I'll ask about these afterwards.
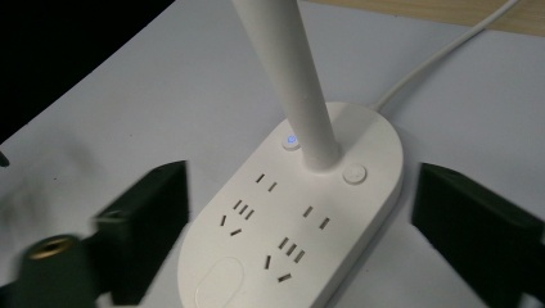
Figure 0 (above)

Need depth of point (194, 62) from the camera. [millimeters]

375 millimeters

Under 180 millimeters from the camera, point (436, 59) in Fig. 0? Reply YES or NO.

NO

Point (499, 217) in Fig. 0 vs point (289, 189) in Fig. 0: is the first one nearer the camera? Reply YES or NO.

YES

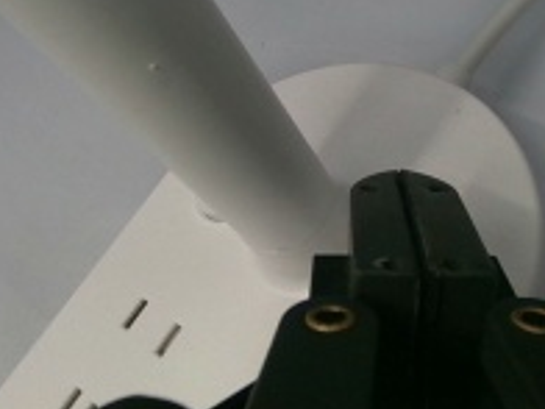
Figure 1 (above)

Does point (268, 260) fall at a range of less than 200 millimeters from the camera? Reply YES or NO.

YES

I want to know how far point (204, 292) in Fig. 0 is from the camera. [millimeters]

168 millimeters

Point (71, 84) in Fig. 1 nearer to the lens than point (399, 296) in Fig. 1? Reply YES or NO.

NO

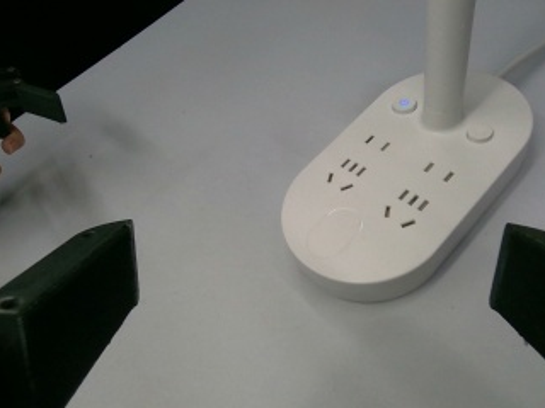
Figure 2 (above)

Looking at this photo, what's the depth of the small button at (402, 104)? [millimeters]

249 millimeters

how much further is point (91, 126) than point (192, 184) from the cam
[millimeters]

106 millimeters

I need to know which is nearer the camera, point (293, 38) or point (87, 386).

point (87, 386)

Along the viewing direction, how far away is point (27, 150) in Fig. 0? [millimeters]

404 millimeters

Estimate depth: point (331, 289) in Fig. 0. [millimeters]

159 millimeters

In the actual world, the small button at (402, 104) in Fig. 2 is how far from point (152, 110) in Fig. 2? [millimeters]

269 millimeters

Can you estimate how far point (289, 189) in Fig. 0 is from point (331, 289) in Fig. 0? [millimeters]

64 millimeters

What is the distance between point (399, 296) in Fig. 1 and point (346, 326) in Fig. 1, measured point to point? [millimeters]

9 millimeters

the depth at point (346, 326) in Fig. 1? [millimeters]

68 millimeters

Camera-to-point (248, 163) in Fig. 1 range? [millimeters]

100 millimeters

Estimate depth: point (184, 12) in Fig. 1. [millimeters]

78 millimeters

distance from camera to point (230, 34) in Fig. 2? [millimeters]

446 millimeters

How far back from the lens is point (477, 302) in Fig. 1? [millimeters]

72 millimeters

